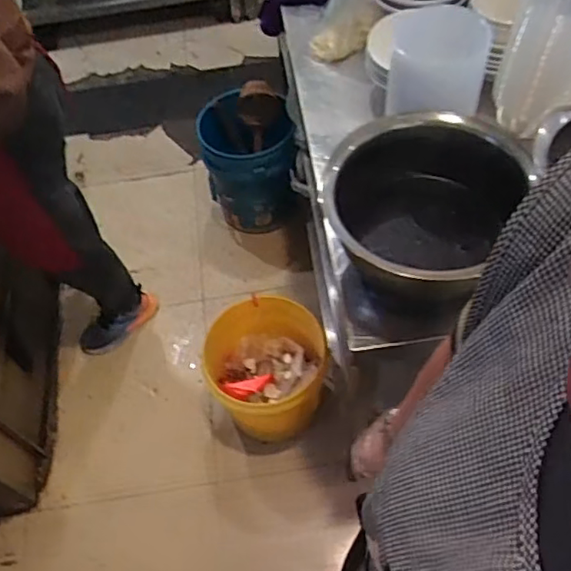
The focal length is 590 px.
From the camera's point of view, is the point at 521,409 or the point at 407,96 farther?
the point at 407,96

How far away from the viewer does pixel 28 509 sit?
147.5 centimetres

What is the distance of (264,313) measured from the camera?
1.446m

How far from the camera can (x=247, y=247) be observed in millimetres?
1887

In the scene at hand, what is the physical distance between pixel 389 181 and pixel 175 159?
4.336ft

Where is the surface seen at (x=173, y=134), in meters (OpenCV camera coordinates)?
(-0.394, -0.531, 2.082)

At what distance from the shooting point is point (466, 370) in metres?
0.329

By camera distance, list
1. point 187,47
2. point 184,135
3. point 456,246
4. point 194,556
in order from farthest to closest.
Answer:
point 187,47 > point 184,135 > point 194,556 > point 456,246

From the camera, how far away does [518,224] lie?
0.310 metres

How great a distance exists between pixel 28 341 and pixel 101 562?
60.5cm

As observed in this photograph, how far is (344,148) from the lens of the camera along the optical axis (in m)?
0.847

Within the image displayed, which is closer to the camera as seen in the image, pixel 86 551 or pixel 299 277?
pixel 86 551

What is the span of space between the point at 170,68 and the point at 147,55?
0.480ft

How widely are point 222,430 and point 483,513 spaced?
4.289ft

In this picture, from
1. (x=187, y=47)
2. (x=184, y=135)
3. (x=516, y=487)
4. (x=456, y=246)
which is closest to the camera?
(x=516, y=487)

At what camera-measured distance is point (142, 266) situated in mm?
1869

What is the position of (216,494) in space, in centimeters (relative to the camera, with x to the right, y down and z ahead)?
(-17.3, 52.2, 143.9)

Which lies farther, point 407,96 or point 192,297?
point 192,297

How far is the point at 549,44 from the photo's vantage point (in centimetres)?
84.7

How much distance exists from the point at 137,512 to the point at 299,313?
2.126ft

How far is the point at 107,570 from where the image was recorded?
1.358 metres

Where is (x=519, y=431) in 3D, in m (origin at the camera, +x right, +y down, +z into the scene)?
(0.114, 0.071, 0.283)

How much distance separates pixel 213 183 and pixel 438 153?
100.9 centimetres
